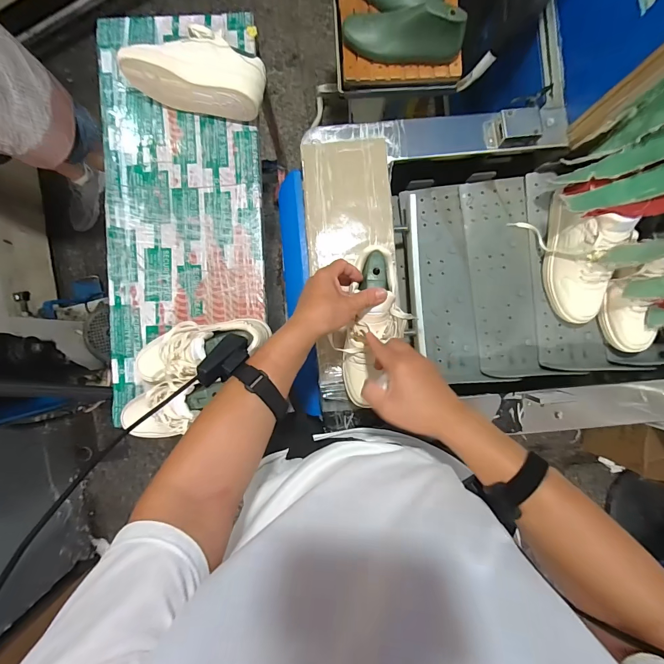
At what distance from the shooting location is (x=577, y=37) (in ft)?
2.030

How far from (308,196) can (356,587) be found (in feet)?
1.929

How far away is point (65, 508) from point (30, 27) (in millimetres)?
1684

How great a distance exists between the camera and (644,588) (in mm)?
299

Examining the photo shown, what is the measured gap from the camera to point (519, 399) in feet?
2.080

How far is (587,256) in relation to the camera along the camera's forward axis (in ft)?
1.957

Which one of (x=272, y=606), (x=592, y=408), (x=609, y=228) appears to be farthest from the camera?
(x=592, y=408)

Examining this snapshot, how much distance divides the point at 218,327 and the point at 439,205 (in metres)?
0.488

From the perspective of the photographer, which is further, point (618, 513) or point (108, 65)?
point (618, 513)

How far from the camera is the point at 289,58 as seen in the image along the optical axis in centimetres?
146.5

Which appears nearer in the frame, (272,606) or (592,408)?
(272,606)

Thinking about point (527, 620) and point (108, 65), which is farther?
point (108, 65)

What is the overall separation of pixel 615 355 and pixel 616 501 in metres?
1.093

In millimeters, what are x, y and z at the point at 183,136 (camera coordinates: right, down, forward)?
(-301, -397, 716)

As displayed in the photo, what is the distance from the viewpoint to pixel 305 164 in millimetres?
652

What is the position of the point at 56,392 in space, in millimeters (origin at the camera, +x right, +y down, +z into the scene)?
(-677, 149, 869)

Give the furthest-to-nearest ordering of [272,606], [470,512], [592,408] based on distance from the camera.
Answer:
1. [592,408]
2. [470,512]
3. [272,606]

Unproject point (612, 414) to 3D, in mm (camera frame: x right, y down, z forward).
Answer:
(516, 152, 649)

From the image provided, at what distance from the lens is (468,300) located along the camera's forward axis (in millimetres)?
702

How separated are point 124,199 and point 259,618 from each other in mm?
762

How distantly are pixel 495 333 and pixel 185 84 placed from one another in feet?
2.477

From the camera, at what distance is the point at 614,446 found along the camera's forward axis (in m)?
1.262

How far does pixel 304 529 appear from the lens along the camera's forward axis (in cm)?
29.8
